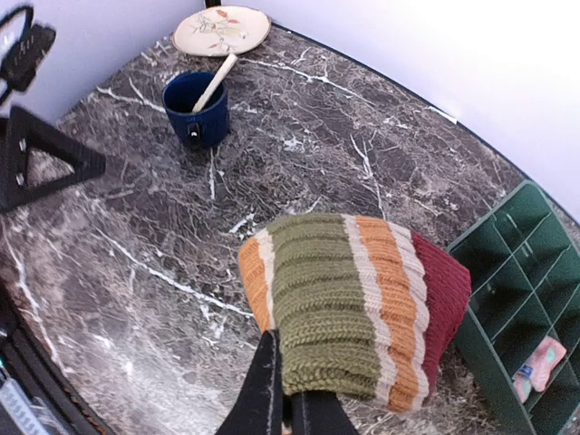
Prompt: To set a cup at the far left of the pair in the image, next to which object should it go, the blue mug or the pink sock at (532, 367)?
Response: the blue mug

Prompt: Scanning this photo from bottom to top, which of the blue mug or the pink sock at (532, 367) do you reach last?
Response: the blue mug

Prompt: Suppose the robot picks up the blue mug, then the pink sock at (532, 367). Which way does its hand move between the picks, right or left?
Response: right

